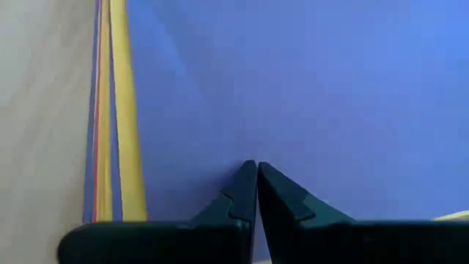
tool tip to the blue sheet @ (315, 86), in tool frame

Right 2.9 centimetres / up 3.8 centimetres / forward 2.0 centimetres

